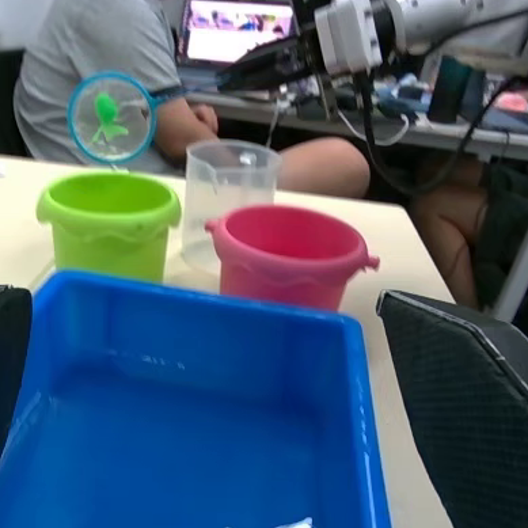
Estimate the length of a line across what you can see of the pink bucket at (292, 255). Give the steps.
Actual size ≈ 11.9 cm
Edge pixels: (215, 244), (375, 268)
Size in the image = √((375 - 215)² + (268 - 244)²) = 162 px
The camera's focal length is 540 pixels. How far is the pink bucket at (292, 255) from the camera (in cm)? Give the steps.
Distance from the camera = focal length · actual size / size in the image = 540 · 11.9 / 162 = 39.7 cm
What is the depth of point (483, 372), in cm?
7.0
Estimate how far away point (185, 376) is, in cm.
35.1
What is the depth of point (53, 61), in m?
1.016
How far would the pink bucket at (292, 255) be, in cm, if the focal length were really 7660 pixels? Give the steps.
Distance from the camera = focal length · actual size / size in the image = 7660 · 11.9 / 162 = 562.7 cm
